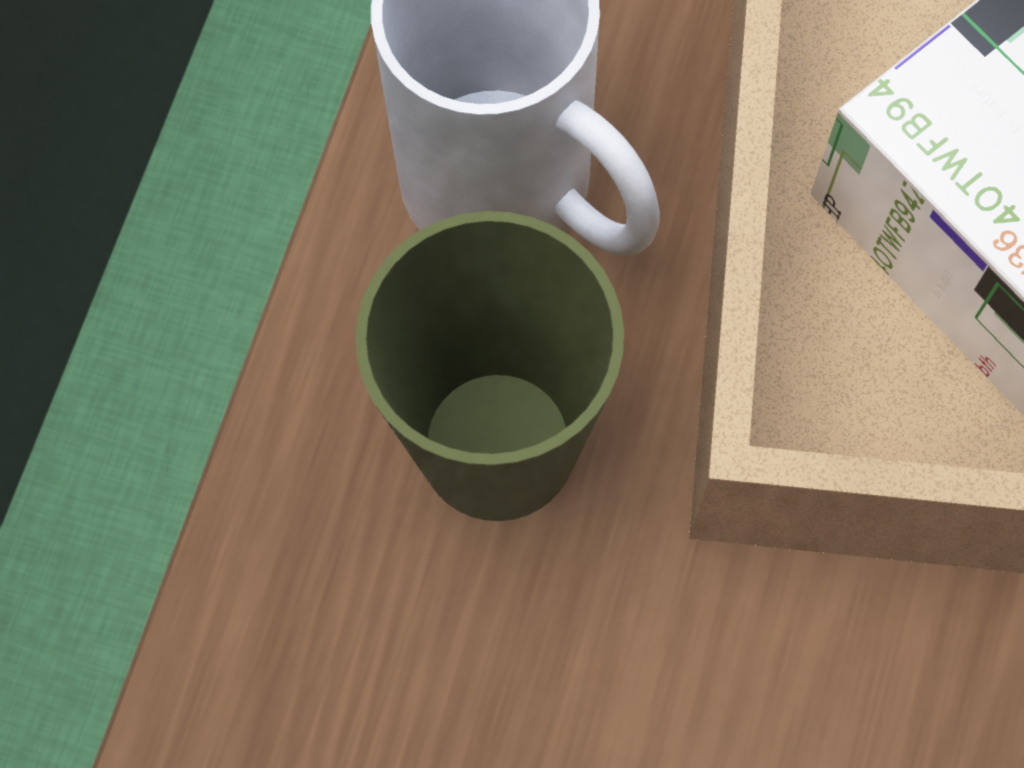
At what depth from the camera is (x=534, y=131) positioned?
0.552 meters

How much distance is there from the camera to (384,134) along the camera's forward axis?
657 millimetres

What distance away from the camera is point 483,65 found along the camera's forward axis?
0.639 metres

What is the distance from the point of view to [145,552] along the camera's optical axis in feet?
4.399

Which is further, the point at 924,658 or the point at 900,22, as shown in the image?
the point at 900,22

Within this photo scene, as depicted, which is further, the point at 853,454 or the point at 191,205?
the point at 191,205

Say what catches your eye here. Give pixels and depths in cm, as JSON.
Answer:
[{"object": "mug", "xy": [511, 136], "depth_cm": 55.0}]

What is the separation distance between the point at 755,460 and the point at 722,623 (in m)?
0.082

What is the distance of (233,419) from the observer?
0.626 meters

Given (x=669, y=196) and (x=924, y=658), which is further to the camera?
(x=669, y=196)

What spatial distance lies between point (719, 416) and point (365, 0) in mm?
996

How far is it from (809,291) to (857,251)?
2.2 centimetres

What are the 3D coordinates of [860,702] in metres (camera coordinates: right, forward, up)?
(0.110, 0.594, -0.100)

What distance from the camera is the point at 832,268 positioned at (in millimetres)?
636

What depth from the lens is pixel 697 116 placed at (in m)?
0.658

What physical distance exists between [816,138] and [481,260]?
0.524 ft

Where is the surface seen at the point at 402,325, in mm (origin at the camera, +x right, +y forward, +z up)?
(-32, 555, 17)

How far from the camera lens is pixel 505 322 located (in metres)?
0.588
